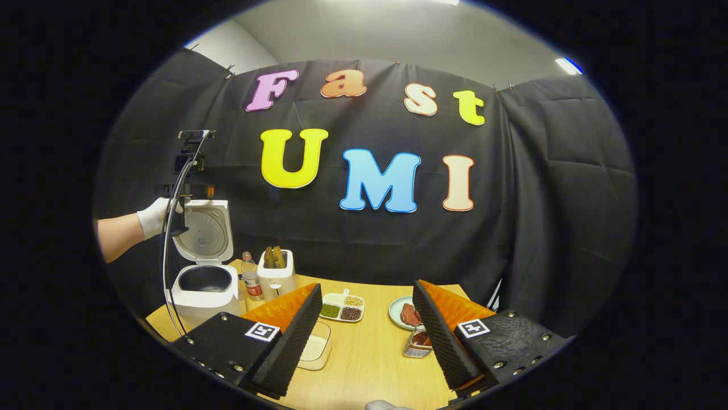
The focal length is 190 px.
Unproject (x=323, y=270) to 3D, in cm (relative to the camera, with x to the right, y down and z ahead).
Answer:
(-19.7, 33.4, 81.4)

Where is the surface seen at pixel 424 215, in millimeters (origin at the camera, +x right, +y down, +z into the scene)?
(270, 35, 799)

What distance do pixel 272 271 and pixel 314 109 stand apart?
2.631ft

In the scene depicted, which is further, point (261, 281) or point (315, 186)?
point (315, 186)

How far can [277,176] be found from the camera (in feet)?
2.435

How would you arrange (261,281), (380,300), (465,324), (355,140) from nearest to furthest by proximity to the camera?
(465,324) < (261,281) < (380,300) < (355,140)

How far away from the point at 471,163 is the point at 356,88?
2.356 feet

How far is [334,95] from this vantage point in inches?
28.64

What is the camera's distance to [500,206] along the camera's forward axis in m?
0.774

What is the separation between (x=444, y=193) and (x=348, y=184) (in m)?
0.442

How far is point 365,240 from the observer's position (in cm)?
80.7

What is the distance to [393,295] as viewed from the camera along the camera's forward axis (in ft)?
2.114

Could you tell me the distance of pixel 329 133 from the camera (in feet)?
2.444

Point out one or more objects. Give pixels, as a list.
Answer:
- counter (364,364)
- cooker (203,285)
- metal holder (418,344)

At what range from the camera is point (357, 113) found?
0.740m

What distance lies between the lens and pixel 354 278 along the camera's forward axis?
825mm

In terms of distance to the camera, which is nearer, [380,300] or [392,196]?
[380,300]

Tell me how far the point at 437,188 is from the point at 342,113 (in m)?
0.590
